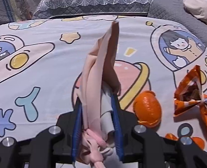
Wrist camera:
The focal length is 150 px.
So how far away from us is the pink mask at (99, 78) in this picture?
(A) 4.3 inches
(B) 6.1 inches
(A) 4.3 inches
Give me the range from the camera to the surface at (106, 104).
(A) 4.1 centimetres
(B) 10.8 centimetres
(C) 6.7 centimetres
(B) 10.8 centimetres
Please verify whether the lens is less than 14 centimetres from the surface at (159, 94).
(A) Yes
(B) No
(B) No
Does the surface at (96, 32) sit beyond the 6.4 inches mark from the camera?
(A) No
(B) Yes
(B) Yes
